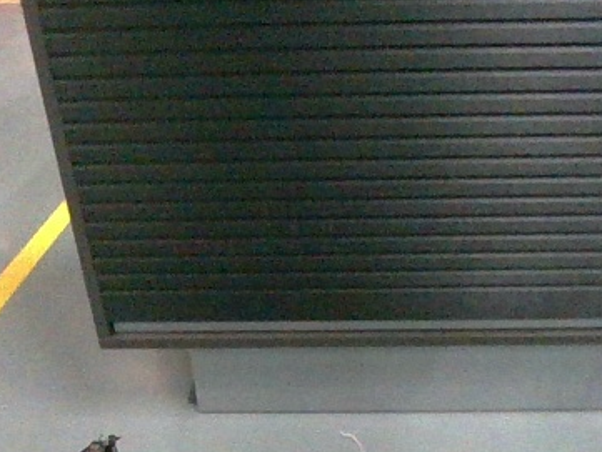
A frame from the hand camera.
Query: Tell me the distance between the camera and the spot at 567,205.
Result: 28.9 inches
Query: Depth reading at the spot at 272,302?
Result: 31.6 inches
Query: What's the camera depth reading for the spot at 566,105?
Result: 27.5 inches
